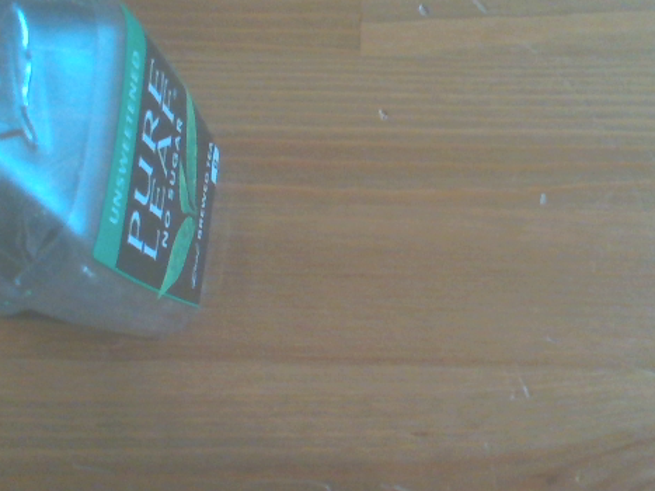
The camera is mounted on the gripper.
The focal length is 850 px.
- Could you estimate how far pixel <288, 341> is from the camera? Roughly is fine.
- Roughly 244 mm
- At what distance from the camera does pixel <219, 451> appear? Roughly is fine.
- Roughly 240 mm
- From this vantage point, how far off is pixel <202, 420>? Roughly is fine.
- Roughly 242 mm
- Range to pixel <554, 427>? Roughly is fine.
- Roughly 238 mm
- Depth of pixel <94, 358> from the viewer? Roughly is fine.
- Roughly 245 mm
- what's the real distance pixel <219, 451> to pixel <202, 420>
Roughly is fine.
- Roughly 10 mm
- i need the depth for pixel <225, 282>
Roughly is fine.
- Roughly 247 mm
